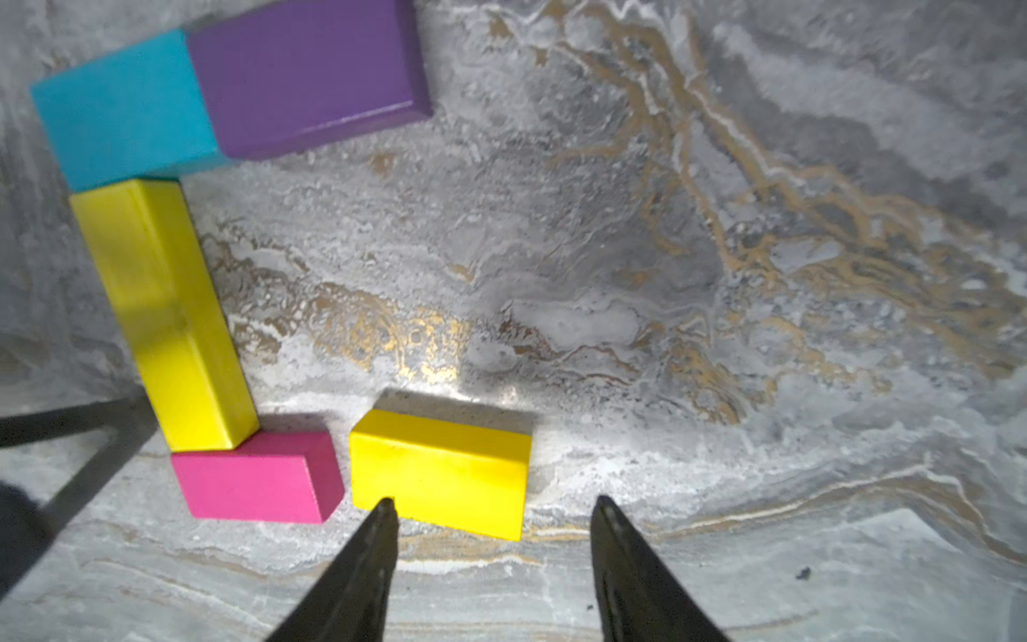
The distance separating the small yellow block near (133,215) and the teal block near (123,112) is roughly 28 mm.
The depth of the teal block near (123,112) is 106 mm.
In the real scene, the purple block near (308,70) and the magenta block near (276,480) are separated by 126 mm, point to point.
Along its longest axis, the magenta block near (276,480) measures 63 mm.
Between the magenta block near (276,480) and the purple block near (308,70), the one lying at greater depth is the magenta block.
